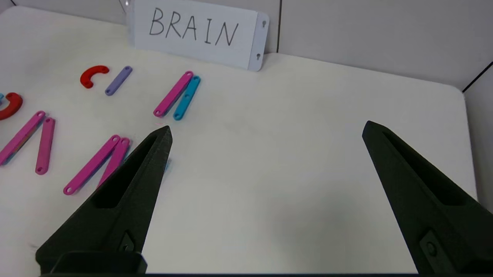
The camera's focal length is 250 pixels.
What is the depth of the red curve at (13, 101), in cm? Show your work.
Real size ≈ 6.1 cm
Edge pixels: (6, 118), (17, 93)
Apparent size = sqrt((17 - 6)^2 + (118 - 93)^2) = 27 px
Depth = focal length * real size / apparent size = 250 * 6.1 / 27 = 56.5 cm
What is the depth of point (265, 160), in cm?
44.1
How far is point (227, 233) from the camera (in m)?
0.381
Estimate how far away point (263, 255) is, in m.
0.362
